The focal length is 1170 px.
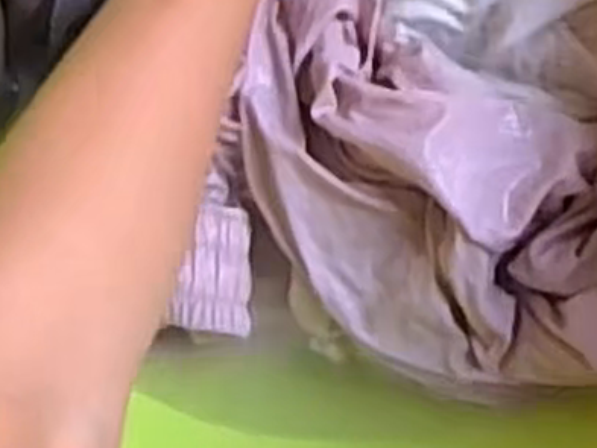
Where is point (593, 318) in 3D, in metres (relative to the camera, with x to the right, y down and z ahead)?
(0.102, 0.032, 0.415)

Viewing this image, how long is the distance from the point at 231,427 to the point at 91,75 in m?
0.156

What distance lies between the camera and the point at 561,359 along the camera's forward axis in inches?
16.82

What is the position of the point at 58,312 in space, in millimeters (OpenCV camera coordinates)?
(-67, 25, 322)

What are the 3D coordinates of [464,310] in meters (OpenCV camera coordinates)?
(0.060, 0.032, 0.435)

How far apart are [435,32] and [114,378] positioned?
0.199m

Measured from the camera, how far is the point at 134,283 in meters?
0.347

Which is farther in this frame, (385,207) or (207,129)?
(385,207)

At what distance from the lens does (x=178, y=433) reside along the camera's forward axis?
0.437 m

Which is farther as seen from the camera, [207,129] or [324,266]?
[324,266]

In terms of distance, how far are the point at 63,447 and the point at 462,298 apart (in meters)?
0.173

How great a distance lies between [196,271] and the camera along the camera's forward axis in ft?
1.445

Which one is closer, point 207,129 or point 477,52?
point 207,129

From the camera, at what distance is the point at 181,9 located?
37.3 cm

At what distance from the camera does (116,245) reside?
1.119 feet

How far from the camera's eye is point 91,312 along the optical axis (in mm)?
331

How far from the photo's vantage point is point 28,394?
311mm

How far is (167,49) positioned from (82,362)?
4.10 inches

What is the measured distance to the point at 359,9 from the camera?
446 mm

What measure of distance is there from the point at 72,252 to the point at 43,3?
0.140m

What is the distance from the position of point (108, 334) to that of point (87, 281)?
0.056 ft
